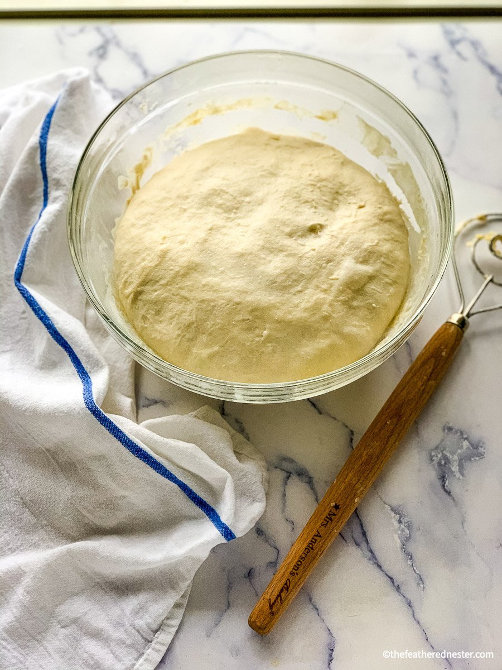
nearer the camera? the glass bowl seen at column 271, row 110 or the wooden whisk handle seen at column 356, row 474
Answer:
The wooden whisk handle
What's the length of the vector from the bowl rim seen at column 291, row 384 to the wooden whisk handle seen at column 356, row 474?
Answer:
83mm
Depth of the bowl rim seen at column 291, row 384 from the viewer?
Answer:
582mm
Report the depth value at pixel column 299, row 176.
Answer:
666mm
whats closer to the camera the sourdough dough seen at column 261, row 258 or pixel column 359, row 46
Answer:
The sourdough dough seen at column 261, row 258
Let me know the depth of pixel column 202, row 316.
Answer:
619mm
